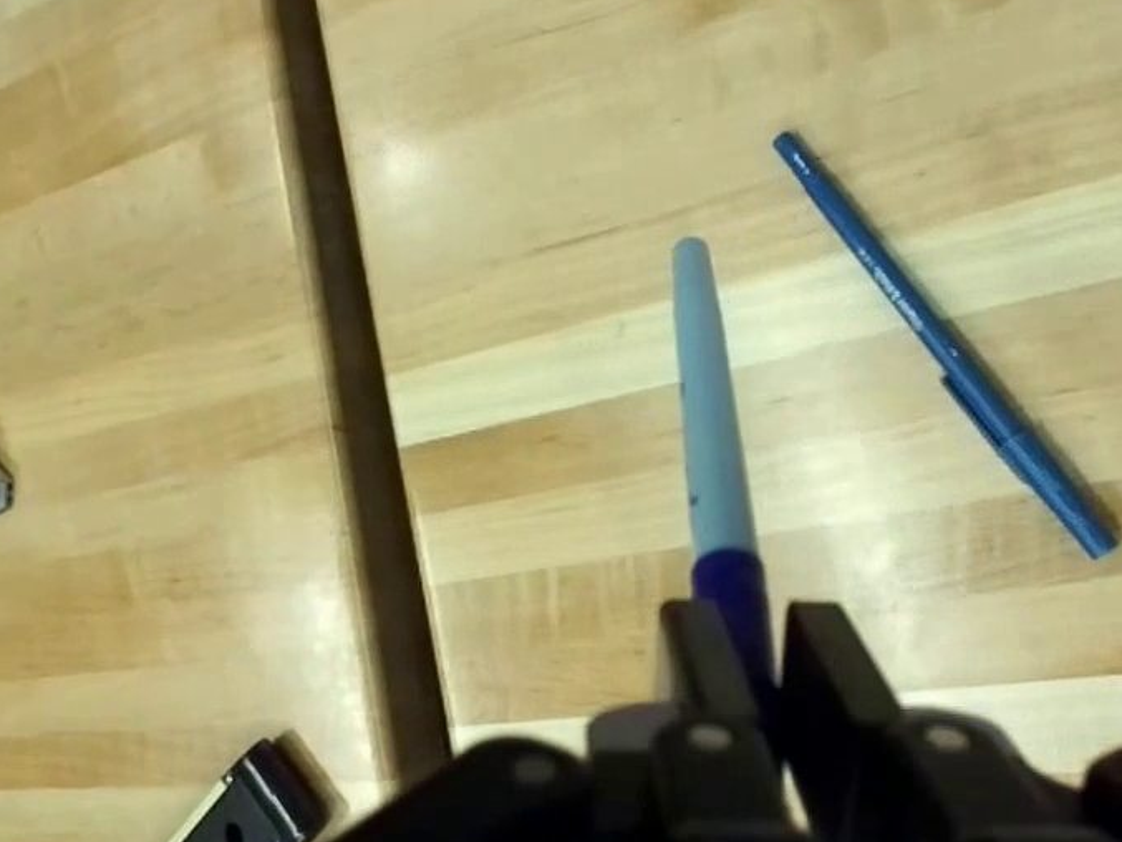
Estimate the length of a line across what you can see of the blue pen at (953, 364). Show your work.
Actual span ≈ 15.2 cm
Edges: (774, 141), (1106, 554)
Span in pixels = √((1106 − 774)² + (554 − 141)²) = 530 px
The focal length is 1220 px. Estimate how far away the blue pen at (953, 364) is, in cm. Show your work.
Depth = focal length × actual span / span in pixels = 1220 × 15.2 / 530 = 35.0 cm
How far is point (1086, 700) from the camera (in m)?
0.34
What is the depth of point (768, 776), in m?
0.12
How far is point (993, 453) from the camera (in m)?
0.34
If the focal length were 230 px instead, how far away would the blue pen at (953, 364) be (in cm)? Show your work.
Depth = focal length × actual span / span in pixels = 230 × 15.2 / 530 = 6.6 cm
